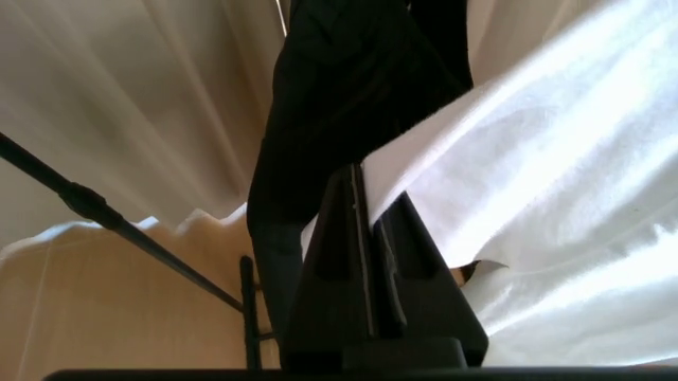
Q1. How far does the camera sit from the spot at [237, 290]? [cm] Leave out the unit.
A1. 116.5

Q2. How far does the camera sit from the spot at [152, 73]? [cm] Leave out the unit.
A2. 66.7

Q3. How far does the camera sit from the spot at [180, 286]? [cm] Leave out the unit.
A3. 119.2

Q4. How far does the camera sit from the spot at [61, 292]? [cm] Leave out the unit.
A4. 122.1

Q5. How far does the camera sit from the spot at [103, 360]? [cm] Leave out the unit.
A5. 108.7

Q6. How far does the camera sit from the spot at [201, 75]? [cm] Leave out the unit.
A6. 71.6

